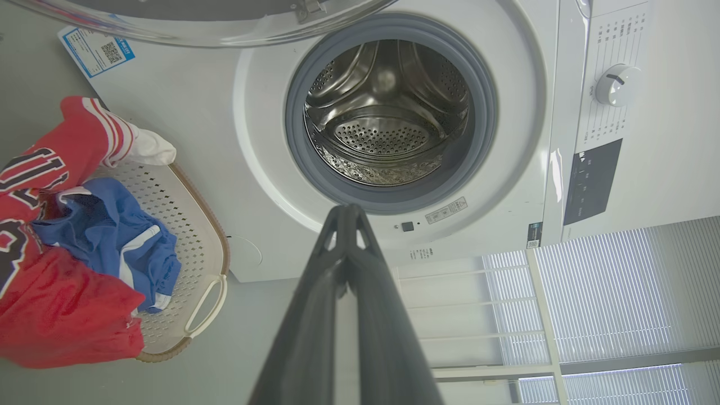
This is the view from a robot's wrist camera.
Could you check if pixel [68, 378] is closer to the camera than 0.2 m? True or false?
false

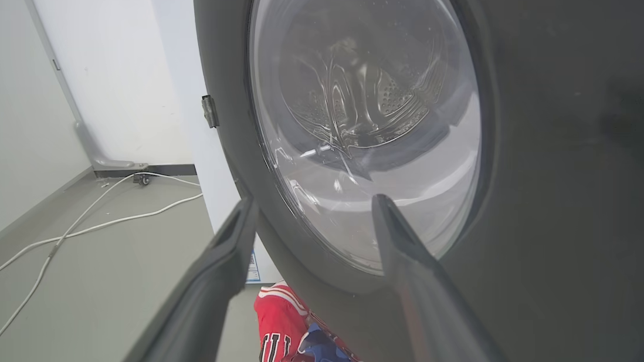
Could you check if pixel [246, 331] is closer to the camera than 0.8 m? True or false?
true

